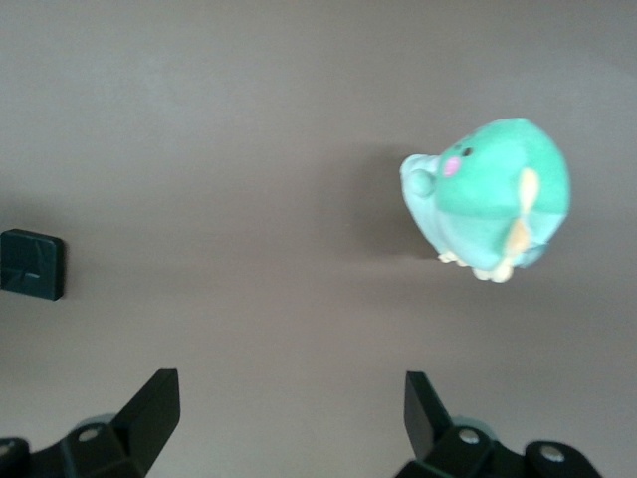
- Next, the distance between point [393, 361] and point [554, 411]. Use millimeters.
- Straight line: 236 mm.
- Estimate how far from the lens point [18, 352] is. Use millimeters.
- It's about 541 mm away.
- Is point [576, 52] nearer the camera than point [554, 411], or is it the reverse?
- point [576, 52]
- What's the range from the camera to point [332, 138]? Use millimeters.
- Its depth is about 455 mm.
